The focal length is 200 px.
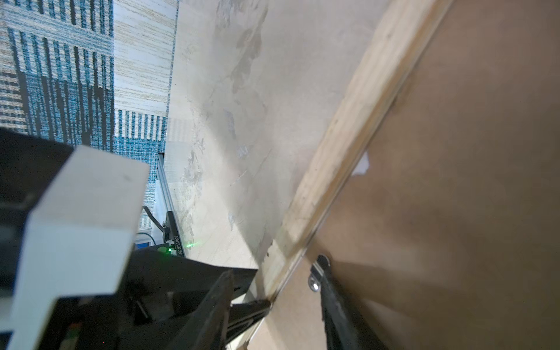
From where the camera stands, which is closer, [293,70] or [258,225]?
[293,70]

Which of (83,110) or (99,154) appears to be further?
(83,110)

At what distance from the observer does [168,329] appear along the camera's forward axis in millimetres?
94

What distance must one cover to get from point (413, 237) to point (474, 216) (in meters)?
0.018

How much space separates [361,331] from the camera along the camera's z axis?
0.202 feet

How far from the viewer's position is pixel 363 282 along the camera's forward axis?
3.30 inches

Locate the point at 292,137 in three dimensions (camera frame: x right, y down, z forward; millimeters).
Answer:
(11, -22, 132)

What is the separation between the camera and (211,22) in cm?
24.8

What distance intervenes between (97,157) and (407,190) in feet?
0.339

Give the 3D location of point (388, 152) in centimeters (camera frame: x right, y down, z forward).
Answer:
(4.2, -0.7, 7.5)

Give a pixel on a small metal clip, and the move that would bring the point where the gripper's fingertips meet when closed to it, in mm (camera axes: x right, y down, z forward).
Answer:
[315,281], offset (21, 3, 10)

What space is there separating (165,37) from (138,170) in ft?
1.743

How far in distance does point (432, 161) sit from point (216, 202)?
8.52 inches

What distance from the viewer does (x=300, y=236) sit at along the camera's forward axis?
0.338ft

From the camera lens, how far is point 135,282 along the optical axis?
103mm

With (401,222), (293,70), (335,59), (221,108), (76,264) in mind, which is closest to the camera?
(76,264)

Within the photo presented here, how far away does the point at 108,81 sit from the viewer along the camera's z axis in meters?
0.446

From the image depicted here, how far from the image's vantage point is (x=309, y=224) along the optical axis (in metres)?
0.100
